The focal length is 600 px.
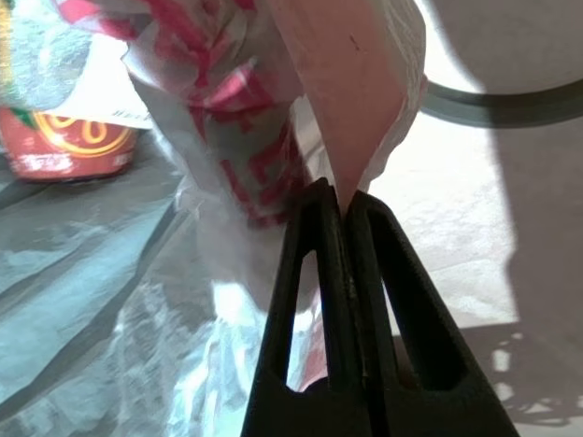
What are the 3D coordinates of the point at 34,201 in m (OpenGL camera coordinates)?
(-0.117, 0.008, -0.274)

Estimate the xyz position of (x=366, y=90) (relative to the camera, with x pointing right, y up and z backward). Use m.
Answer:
(0.018, 0.030, -0.143)

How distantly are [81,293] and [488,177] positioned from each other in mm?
322

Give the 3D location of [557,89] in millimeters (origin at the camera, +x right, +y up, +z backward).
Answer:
(176, 86, -398)

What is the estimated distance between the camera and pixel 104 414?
203mm

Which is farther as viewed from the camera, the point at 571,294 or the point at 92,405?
the point at 571,294

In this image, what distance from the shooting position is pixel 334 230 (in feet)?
0.406

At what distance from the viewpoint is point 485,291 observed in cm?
53.6

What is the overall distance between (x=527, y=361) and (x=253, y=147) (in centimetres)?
54.8

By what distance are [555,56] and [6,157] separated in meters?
0.327

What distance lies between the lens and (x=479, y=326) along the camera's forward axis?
22.40 inches

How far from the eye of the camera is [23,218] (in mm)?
255

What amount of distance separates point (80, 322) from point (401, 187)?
0.298 meters

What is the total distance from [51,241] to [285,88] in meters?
0.154

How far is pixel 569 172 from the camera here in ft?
1.455

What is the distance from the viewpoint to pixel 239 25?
0.418 ft

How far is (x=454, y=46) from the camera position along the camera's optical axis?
38.5 cm

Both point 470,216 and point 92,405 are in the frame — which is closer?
point 92,405

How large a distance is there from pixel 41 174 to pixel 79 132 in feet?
0.093

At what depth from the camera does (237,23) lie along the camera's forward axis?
5.01 inches
